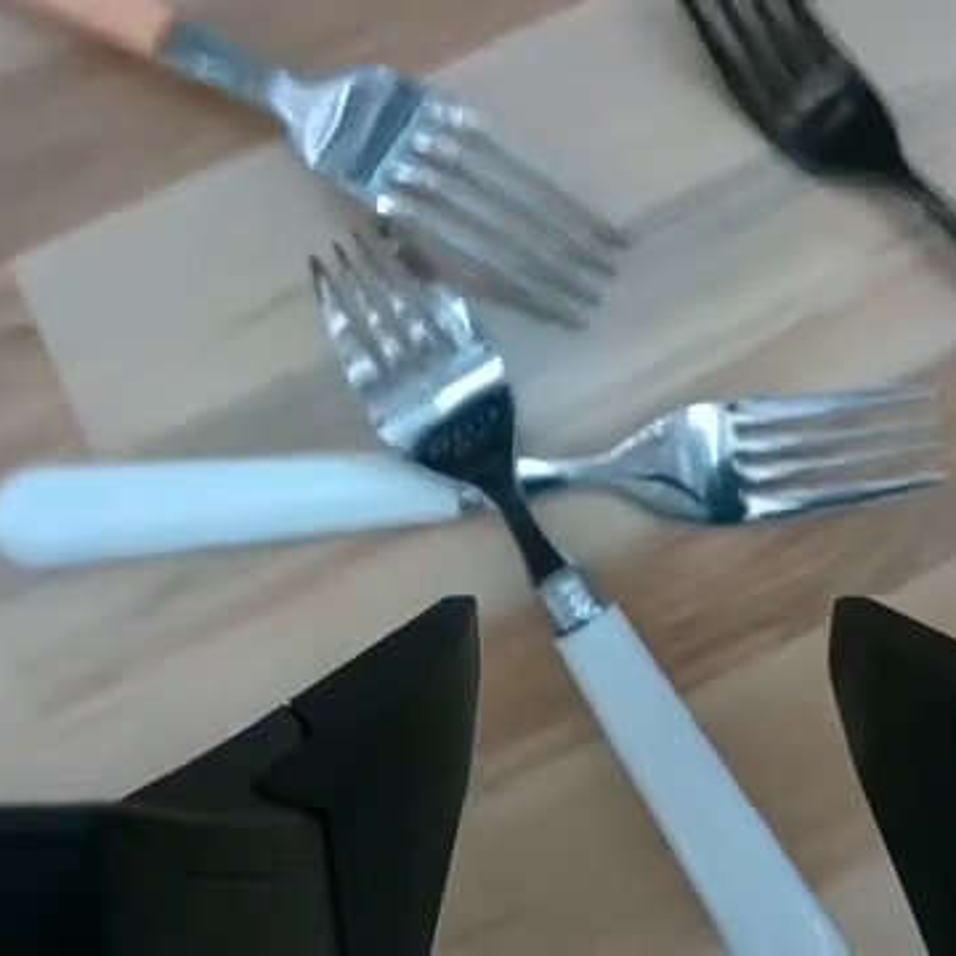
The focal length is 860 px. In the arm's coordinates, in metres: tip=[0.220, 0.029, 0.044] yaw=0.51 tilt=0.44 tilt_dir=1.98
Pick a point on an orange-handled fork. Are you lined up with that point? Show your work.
Orange-handled fork: pixel (426, 160)
Where the gripper would land: (622, 614)
Gap right in the picture ≈ -0.036 m
Gap up in the picture ≈ 0.085 m
Picture right, in the arm's axes = (cos(yaw), sin(yaw)) = (cos(0.51), sin(0.51)) = (0.873, 0.488)
Picture up, in the arm's axes = (-sin(yaw), cos(yaw)) = (-0.488, 0.873)
Move = gap right × picture right + gap up × picture up = -0.036 × (0.873, 0.488) + 0.085 × (-0.488, 0.873) = (-0.073, 0.057) m
New position = tip + move = (0.220, 0.029) + (-0.073, 0.057) = (0.147, 0.086) m
Distance to move = √((-0.073)² + 0.057²) = 0.093 m
Lined up (within 0.02 m)? 0.093 ≥ 0.02, so no
